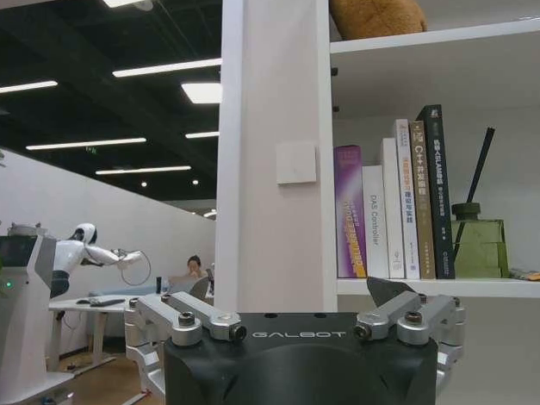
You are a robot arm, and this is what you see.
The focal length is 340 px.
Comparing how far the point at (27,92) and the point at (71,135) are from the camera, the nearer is the point at (27,92).
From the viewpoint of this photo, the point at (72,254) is 2.46 meters away.
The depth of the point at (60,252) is 2.42 meters.
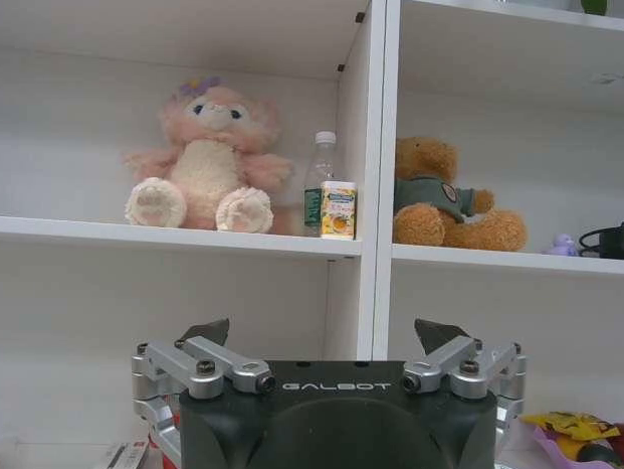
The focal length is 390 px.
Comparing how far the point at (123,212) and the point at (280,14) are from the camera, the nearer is the point at (280,14).
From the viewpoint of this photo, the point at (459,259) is 0.50 meters away.
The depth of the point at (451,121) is 0.78 meters.
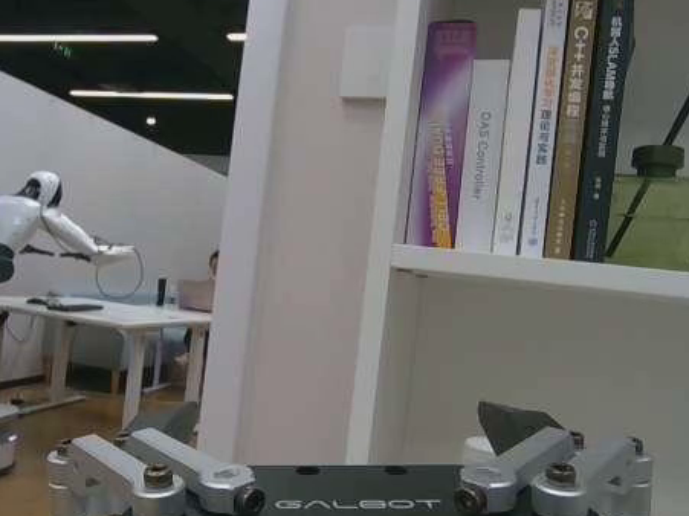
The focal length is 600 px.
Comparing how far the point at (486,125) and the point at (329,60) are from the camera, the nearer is the point at (486,125).
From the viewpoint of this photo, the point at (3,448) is 2.45 meters away.
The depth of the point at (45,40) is 6.18 meters.
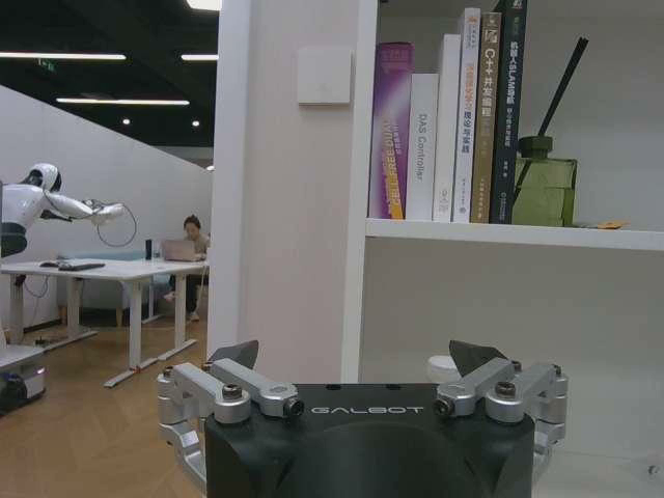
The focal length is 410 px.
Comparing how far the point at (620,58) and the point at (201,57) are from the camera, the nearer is the point at (620,58).
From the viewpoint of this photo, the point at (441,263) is 0.64 meters away.
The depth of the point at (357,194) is 0.41 meters.
